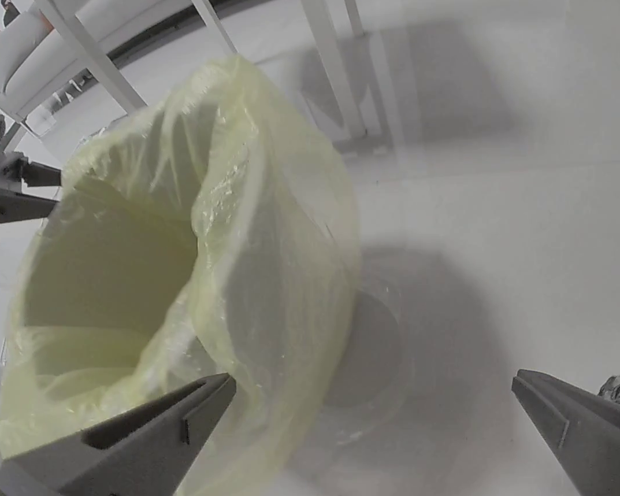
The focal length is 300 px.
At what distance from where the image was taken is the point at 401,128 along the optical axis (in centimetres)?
42.7

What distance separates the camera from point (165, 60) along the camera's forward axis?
3.580 ft

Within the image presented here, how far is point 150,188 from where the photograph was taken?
0.234m

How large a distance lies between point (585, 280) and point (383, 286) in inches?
9.04

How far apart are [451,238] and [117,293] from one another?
35.0 cm

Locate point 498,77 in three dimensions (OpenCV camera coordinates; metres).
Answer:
(0.315, -0.295, 0.400)

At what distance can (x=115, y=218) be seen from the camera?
0.827 feet

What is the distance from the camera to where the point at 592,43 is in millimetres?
352

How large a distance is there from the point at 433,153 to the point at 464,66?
0.766ft

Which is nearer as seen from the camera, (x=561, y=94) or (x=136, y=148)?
(x=136, y=148)

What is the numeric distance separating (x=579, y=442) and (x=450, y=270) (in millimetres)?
278

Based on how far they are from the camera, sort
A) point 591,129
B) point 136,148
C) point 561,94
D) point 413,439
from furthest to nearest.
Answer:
point 561,94
point 591,129
point 413,439
point 136,148

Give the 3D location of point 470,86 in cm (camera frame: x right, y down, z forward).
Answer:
(26.2, -27.4, 41.5)

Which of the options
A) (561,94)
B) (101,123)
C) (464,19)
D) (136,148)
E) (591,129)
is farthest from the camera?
(101,123)

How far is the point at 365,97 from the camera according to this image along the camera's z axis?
0.493 m

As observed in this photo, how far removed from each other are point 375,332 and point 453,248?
0.131 metres

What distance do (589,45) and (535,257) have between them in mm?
522

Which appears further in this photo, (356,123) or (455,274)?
(356,123)

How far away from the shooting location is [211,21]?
61.7 cm

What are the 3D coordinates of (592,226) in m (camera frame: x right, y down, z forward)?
(0.325, -0.020, 0.251)

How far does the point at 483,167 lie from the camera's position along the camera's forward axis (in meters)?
0.342

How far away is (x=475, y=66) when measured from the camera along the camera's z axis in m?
0.431
